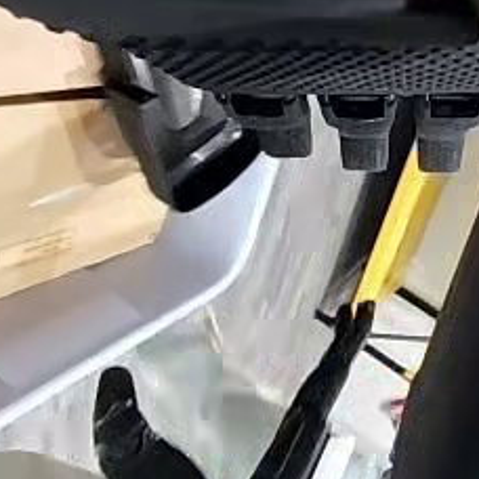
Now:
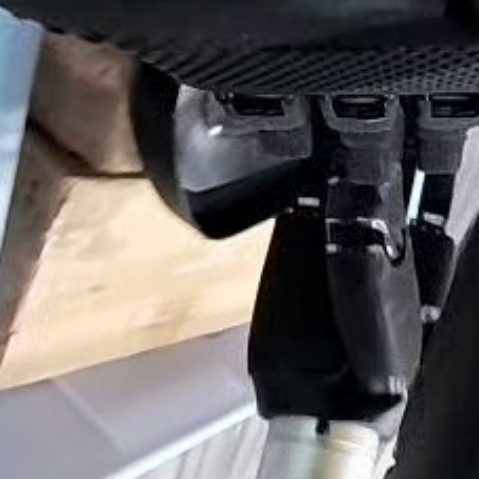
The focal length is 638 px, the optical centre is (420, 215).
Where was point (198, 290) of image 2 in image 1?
[65, 222]
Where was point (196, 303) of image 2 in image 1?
[66, 235]
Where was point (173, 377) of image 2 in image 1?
[57, 309]
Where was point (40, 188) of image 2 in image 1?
out of view
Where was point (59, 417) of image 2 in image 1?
out of view
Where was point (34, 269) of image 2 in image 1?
out of view
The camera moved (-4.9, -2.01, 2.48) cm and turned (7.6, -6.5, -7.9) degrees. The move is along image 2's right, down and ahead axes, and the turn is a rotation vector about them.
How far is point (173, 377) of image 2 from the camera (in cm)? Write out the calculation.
Match in image 1: (57, 309)
Lens distortion: small
Without the rotation = (57, 309) rotated by (-7.6, 6.5, 7.9) degrees = (126, 345)
Parallax in x = 126 - 173 = -47 px
Pixels from centre = 126 - 420 = -294 px
Depth = (focal length · move right - pixels from centre · move ahead) / parallax = (638 · (-4.9) - (-294) · 2.48) / (-47) = (-3126.2 - (-729.12)) / (-47) = -2397.08 / (-47) = 51.0 cm
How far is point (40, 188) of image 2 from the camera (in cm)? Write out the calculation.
Match in image 1: out of view, so can't triangulate
Depth by eye ≈ 36.8 cm
